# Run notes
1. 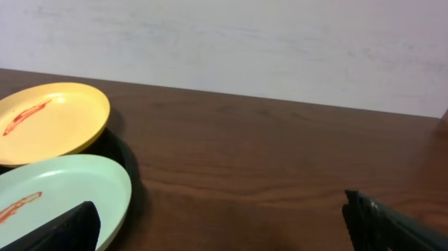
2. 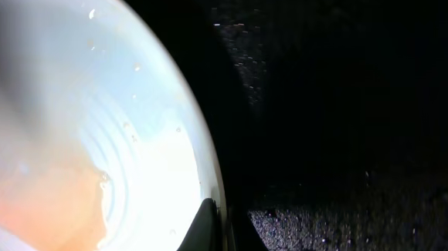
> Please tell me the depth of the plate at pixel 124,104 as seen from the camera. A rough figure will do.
~0.10m
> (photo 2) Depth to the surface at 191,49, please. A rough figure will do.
~0.09m
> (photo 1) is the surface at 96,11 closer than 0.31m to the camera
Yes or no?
no
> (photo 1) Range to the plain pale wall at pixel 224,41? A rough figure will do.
~0.56m
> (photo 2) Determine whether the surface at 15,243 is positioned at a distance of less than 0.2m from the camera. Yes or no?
yes
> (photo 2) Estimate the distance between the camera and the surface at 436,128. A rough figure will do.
~0.08m
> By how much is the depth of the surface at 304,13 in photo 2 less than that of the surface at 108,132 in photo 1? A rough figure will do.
0.31m
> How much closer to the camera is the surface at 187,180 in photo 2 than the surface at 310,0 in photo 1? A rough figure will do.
0.42m
